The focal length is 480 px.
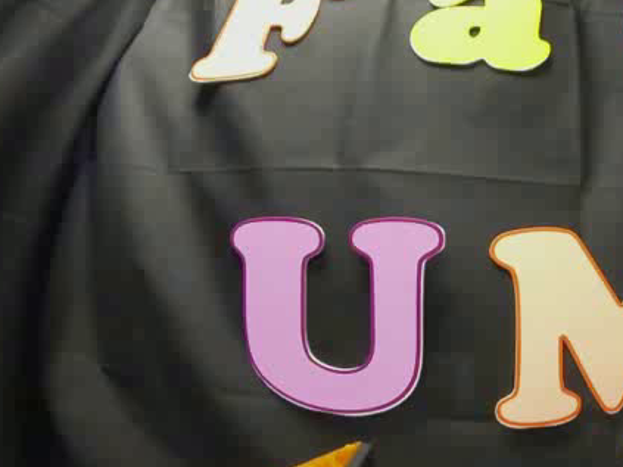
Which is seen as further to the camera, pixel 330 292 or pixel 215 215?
pixel 215 215

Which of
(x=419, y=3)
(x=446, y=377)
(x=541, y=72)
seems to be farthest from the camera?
(x=419, y=3)

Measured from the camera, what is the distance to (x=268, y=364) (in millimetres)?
656

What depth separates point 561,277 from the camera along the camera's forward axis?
0.527 metres

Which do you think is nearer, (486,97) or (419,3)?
(486,97)

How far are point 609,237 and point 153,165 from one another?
29.10 inches

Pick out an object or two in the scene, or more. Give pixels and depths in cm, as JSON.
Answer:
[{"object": "black cloth wall", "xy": [500, 148], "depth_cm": 61.7}]

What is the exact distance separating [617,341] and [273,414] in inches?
19.55

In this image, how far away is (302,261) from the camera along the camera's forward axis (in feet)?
2.164

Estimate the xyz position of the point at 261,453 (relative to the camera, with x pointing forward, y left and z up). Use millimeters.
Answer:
(653, 105, -367)

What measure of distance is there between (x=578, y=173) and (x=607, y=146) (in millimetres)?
73

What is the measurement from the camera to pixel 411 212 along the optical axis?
0.624 m

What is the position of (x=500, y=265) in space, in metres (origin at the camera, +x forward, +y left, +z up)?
(0.563, -0.239, -0.048)

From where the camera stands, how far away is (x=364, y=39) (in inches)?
29.59

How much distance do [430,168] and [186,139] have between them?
0.431 meters

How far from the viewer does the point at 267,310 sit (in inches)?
26.23

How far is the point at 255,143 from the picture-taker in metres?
0.745

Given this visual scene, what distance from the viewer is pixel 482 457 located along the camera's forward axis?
21.05 inches
